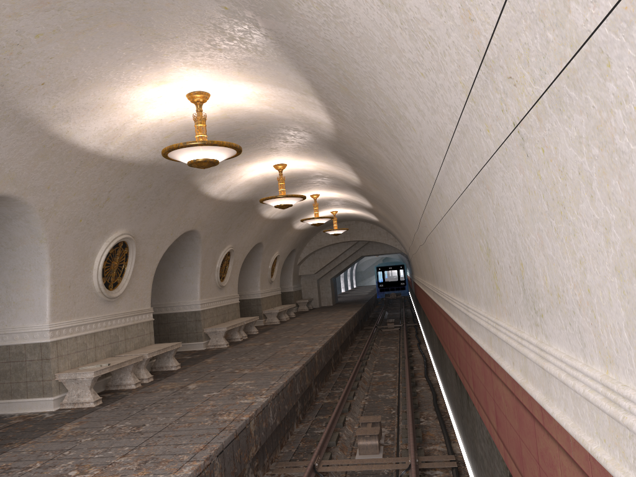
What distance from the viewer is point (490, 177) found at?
7.76 feet

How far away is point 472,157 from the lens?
2.58m

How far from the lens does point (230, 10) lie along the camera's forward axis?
448cm

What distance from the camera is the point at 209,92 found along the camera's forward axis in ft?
23.0

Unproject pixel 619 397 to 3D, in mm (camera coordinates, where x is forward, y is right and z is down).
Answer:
(1365, 747, 395)

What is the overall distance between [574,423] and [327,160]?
9267 millimetres

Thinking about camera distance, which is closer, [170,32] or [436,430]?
[170,32]

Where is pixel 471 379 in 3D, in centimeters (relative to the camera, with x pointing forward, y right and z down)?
(494, 138, 126)

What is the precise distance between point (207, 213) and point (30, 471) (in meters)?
7.97

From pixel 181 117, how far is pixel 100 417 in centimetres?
416

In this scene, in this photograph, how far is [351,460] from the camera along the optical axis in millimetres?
7393

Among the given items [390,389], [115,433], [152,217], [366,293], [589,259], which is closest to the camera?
[589,259]

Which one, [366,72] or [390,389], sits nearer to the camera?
[366,72]

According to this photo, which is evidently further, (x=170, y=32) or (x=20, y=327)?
(x=20, y=327)

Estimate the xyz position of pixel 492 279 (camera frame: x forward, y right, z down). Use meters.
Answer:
(3.09, 0.98, 0.23)

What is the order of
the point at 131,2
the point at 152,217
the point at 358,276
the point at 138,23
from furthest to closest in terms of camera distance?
the point at 358,276 > the point at 152,217 > the point at 138,23 > the point at 131,2

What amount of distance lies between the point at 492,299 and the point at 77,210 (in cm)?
661

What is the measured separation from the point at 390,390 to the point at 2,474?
8.68 metres

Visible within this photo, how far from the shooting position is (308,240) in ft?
84.4

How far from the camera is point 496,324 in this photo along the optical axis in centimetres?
314

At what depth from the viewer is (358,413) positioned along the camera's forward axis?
420 inches

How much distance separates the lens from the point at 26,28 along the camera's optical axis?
15.6 ft

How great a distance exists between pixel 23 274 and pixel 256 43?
5.16m
